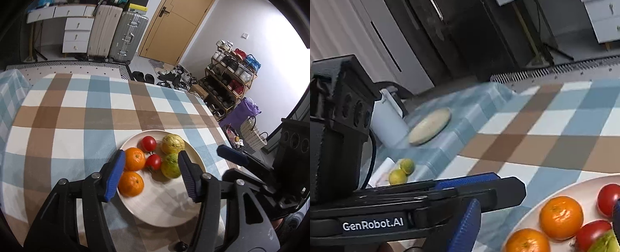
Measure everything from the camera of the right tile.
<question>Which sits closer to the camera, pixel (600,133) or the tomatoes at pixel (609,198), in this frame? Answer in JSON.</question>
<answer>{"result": "tomatoes at pixel (609,198)"}</answer>
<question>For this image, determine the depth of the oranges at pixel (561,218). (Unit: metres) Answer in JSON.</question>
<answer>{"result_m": 0.21}</answer>
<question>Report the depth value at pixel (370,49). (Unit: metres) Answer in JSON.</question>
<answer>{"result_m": 3.38}</answer>
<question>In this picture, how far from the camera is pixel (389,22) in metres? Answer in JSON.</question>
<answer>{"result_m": 2.94}</answer>
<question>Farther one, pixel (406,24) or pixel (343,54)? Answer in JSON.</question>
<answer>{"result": "pixel (343,54)"}</answer>
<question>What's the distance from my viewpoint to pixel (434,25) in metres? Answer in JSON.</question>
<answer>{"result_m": 2.48}</answer>
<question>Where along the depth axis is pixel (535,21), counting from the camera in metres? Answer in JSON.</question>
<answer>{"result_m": 2.05}</answer>
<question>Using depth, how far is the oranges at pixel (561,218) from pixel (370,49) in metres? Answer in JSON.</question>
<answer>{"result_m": 3.67}</answer>
